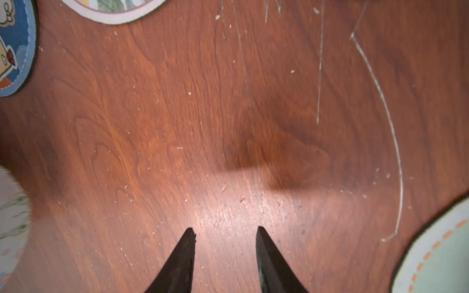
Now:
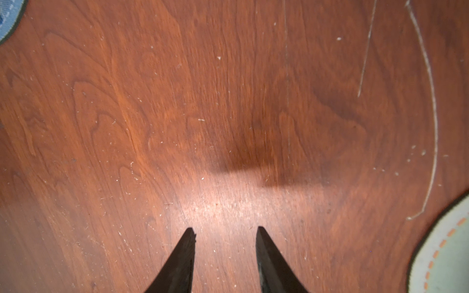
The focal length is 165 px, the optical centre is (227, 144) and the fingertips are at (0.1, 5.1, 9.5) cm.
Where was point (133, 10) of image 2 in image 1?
[116, 57]
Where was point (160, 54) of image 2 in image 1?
[141, 92]
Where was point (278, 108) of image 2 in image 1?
[245, 135]
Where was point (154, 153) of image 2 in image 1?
[144, 178]
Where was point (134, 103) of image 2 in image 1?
[124, 135]
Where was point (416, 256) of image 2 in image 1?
[395, 278]
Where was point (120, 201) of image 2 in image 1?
[119, 220]
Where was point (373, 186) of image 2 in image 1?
[343, 208]
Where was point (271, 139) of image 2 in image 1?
[241, 163]
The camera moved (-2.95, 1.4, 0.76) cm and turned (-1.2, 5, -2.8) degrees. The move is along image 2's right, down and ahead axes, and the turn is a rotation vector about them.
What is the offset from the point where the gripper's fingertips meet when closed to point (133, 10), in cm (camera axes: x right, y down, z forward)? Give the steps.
In image 1: (116, 57)
Lens distortion: small
Corrected for the turn = (116, 57) rotated by (1.2, -5, 2.8) degrees = (97, 40)
Shift in x = 97 - 133 = -36 px
Pixels from centre = 97 - 227 = -130 px
Depth = (focal length * move right - pixels from centre * move ahead) / shift = (165 * (-2.95) - (-130) * 0.76) / (-36) = (-486.75 - (-98.8)) / (-36) = -387.95 / (-36) = 10.8 cm
Right of the camera ≈ -6.2 cm
Down from the camera ≈ -8.2 cm
Offset = (right, down, depth) - fingertips = (-6.2, -8.2, 10.8) - (0.1, 5.1, 9.5) = (-6.3, -13.3, 1.3) cm
If I closed now, would that point be between the fingertips? no
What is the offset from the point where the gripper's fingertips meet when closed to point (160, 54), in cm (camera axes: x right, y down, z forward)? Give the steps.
In image 1: (141, 92)
Lens distortion: small
Corrected for the turn = (141, 92) rotated by (1.2, -5, 2.8) degrees = (124, 81)
Shift in x = 124 - 160 = -36 px
Pixels from centre = 124 - 227 = -103 px
Depth = (focal length * move right - pixels from centre * move ahead) / shift = (165 * (-2.95) - (-103) * 0.76) / (-36) = (-486.75 - (-78.28)) / (-36) = -408.47 / (-36) = 11.3 cm
Right of the camera ≈ -4.6 cm
Down from the camera ≈ -5.7 cm
Offset = (right, down, depth) - fingertips = (-4.6, -5.7, 11.3) - (0.1, 5.1, 9.5) = (-4.7, -10.8, 1.8) cm
If I closed now, would that point be between the fingertips? no
